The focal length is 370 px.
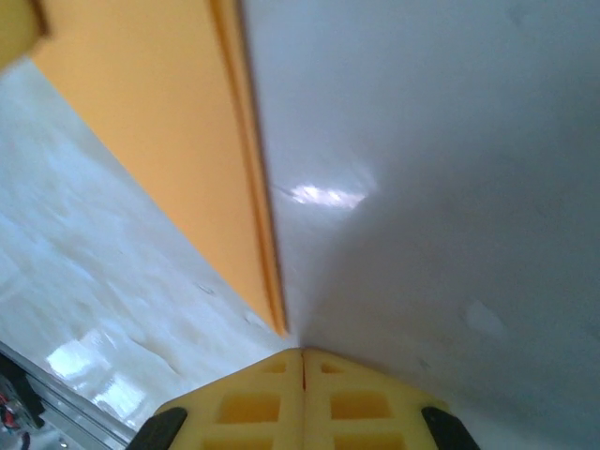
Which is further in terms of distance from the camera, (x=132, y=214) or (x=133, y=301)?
(x=133, y=301)

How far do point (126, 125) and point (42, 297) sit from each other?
0.133 meters

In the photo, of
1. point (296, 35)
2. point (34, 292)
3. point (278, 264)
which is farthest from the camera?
point (34, 292)

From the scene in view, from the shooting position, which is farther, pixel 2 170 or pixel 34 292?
pixel 34 292

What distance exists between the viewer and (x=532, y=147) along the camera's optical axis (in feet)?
0.157

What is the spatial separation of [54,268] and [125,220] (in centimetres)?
6.8

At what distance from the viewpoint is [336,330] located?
82mm

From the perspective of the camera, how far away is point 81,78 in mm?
87

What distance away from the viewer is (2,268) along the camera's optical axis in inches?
7.26

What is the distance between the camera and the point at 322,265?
2.98 inches

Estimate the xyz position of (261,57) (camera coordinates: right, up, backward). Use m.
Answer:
(-0.007, 0.029, -0.061)

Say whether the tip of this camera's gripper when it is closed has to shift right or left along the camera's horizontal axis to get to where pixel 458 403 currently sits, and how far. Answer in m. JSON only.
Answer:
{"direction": "right", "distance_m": 0.032}

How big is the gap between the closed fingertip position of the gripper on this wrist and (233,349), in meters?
0.025

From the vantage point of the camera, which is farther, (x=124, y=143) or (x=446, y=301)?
(x=124, y=143)

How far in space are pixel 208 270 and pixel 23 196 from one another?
0.291 ft

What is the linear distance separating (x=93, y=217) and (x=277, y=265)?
69mm

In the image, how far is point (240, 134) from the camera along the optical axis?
70mm

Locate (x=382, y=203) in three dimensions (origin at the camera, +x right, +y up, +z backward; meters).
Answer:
(0.014, 0.004, -0.063)

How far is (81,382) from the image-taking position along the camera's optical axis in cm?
20.6

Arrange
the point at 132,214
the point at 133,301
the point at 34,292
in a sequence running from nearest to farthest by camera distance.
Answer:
the point at 132,214, the point at 133,301, the point at 34,292

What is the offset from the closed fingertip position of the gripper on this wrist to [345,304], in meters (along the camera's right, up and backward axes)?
(0.009, 0.020, 0.016)

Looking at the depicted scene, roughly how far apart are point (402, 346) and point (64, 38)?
10.1cm

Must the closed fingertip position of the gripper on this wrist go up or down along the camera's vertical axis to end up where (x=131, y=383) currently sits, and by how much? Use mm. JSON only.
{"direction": "down", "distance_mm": 35}

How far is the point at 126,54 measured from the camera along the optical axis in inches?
3.00

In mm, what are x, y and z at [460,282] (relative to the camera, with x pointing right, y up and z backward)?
(27, -9, -62)

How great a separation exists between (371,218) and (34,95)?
9.9 cm

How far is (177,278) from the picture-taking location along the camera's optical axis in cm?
10.6
